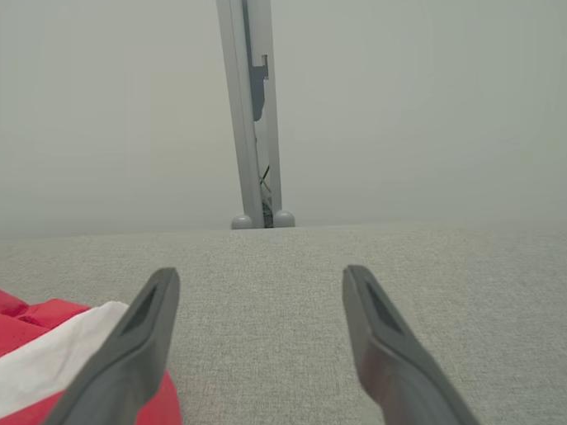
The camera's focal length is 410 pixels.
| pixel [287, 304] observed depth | 31 cm. |
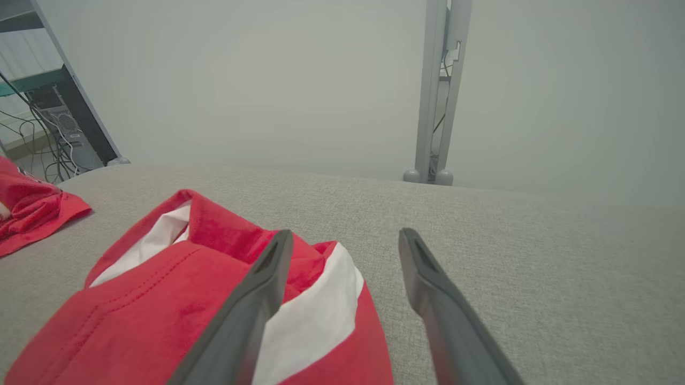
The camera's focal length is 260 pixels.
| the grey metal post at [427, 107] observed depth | 55 cm. |
